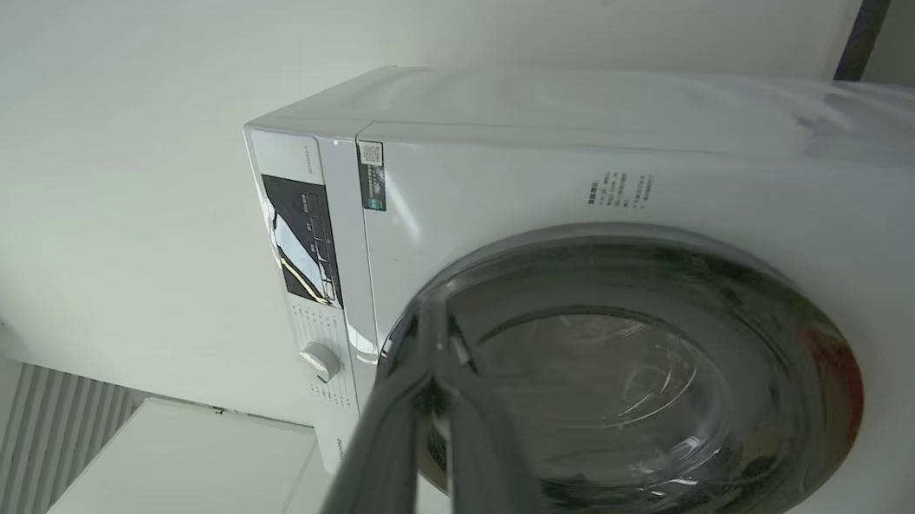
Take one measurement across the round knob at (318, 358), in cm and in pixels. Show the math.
True size ≈ 5.4 cm
Endpoints: (305, 345), (335, 375)
Size in the image = √((335 - 305)² + (375 - 345)²) = 42 px
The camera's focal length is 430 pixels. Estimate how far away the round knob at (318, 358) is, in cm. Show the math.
Depth = focal length · true size / size in the image = 430 · 5.4 / 42 = 55.3 cm
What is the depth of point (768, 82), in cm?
60.8
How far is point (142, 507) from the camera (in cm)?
145.7
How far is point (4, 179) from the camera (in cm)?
126.2
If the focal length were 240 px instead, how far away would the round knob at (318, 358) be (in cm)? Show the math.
Depth = focal length · true size / size in the image = 240 · 5.4 / 42 = 30.9 cm
